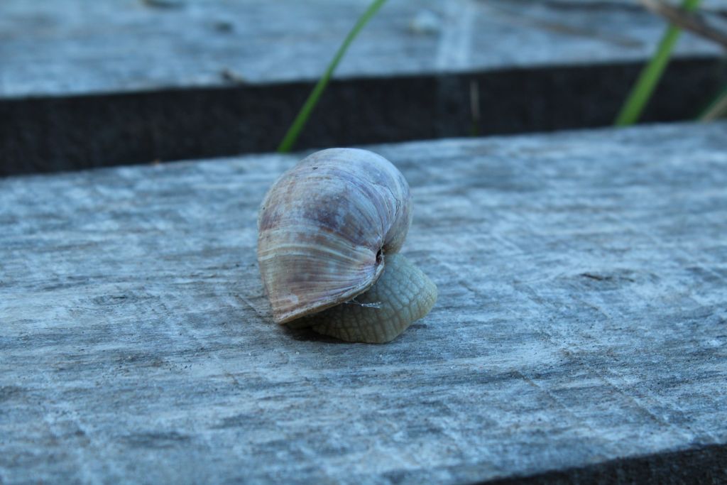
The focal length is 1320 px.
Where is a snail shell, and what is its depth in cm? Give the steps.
Location: (330, 231)
Opposite edges: (273, 319), (380, 155)
Apparent size = √((380 − 273)² + (319 − 155)²) = 196 px
Real size ≈ 4.0 cm
Distance from the camera = focal length × real size / apparent size = 1320 × 4.0 / 196 = 26.9 cm
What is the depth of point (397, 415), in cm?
24.9
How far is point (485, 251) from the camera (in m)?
0.32
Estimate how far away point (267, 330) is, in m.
0.28
